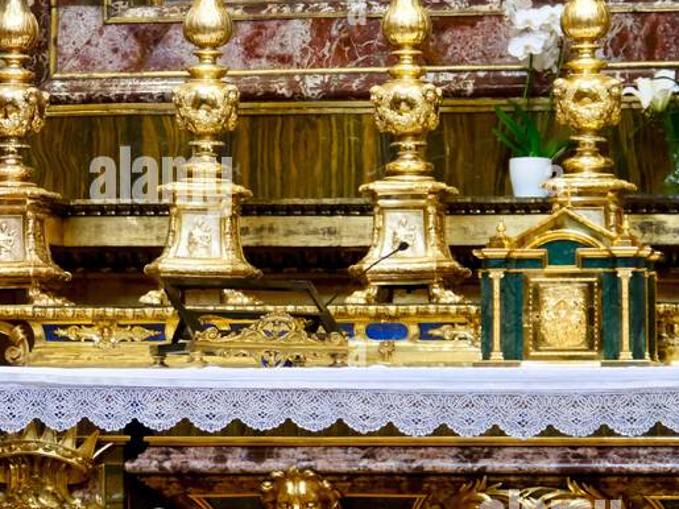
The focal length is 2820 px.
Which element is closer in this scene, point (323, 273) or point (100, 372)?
point (100, 372)

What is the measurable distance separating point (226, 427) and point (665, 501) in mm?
1068

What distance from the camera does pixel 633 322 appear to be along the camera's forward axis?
684cm

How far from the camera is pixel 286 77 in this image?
8826mm

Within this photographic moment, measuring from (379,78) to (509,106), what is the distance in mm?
466

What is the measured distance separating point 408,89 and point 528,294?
72 cm

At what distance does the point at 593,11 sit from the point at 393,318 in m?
0.94

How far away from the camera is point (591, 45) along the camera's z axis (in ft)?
23.7

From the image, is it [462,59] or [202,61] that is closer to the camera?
[202,61]

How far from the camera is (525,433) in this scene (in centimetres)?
666

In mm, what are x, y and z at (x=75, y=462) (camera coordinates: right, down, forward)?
(-643, 508, 6862)

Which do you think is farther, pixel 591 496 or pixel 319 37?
pixel 319 37

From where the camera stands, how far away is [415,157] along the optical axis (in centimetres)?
733

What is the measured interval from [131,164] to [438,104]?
1.48 metres

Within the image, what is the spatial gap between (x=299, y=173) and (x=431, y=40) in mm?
602

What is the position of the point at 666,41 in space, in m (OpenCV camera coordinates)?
(1.00, -0.65, 8.73)

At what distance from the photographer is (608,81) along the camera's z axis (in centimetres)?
716

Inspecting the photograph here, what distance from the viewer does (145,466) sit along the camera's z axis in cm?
686

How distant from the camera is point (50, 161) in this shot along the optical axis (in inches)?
347

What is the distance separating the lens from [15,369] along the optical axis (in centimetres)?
681

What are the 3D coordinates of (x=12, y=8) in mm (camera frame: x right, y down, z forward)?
(-858, -646, 7364)
